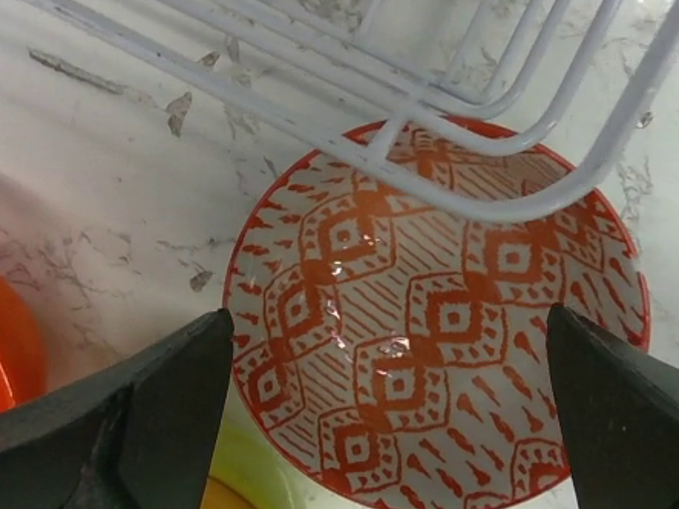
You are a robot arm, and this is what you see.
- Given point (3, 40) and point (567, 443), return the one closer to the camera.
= point (567, 443)
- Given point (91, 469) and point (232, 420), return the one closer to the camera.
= point (91, 469)
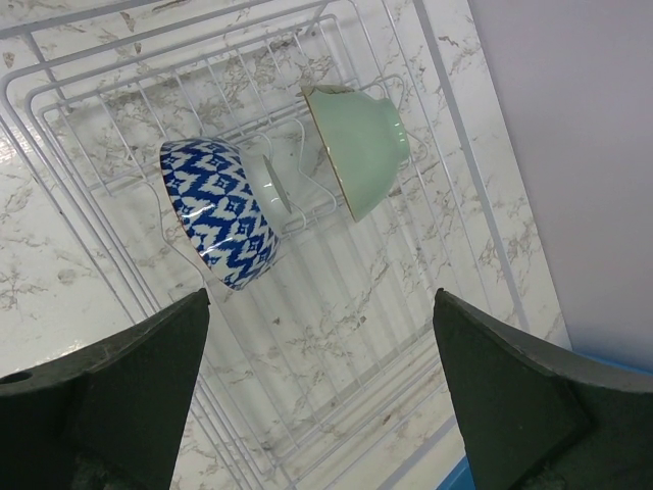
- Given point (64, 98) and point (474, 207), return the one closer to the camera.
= point (64, 98)
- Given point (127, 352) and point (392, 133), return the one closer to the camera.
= point (127, 352)
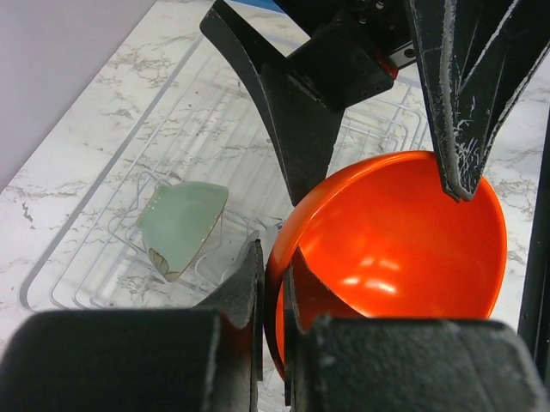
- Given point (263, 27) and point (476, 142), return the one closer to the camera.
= point (476, 142)
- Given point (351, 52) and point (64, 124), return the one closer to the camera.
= point (351, 52)
